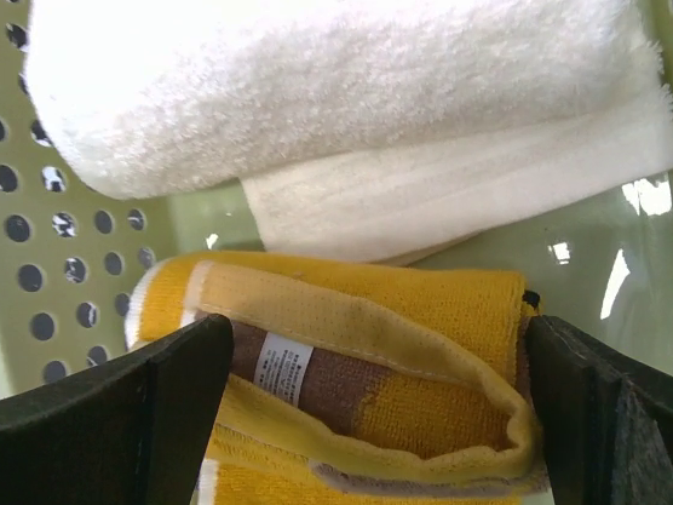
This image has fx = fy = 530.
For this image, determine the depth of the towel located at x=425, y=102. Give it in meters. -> About 0.145 m.
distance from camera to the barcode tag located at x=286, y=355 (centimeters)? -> Roughly 13.8 cm from the viewpoint.
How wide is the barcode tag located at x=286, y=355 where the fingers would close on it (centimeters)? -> Approximately 1.3 cm.
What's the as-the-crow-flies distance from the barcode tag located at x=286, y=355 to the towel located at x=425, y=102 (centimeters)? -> Around 7.8 cm.
